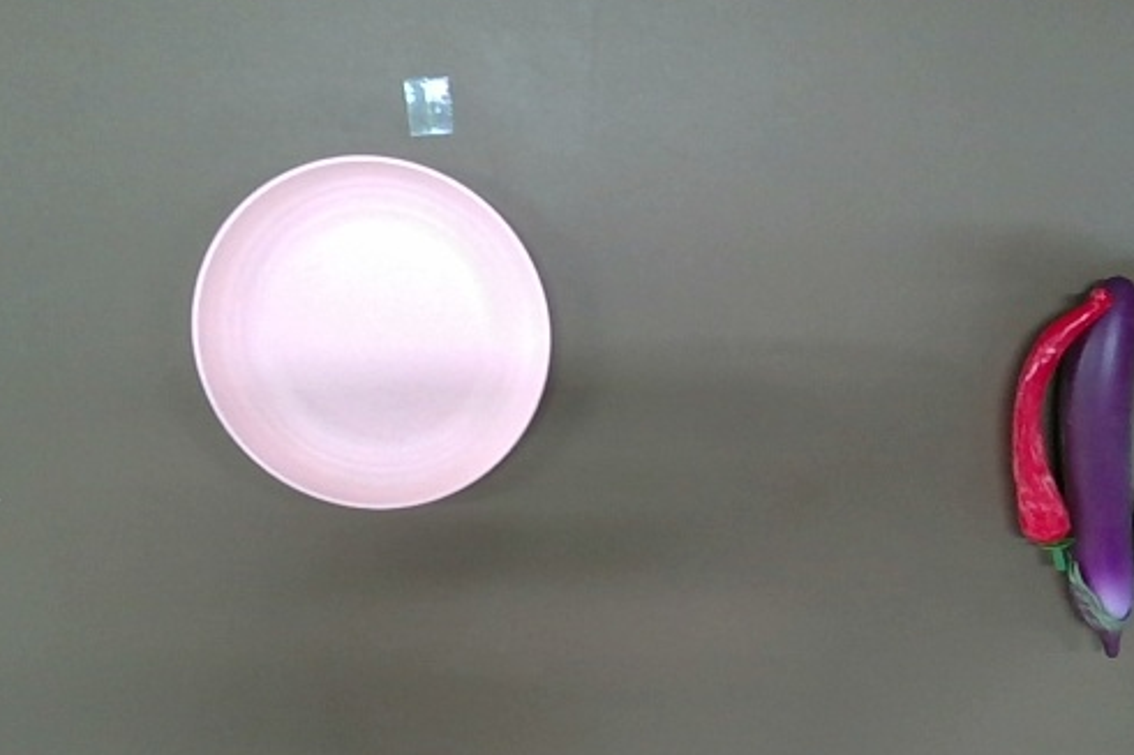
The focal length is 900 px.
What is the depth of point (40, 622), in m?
0.56
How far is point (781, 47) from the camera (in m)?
0.50
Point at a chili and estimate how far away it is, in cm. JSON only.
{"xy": [1038, 432], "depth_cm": 55.1}
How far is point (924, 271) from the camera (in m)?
0.53
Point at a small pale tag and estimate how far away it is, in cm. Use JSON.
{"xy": [428, 102], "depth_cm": 49.6}
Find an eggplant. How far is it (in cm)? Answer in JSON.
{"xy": [1100, 446], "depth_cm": 54.0}
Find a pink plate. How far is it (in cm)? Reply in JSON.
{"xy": [372, 333], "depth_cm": 52.1}
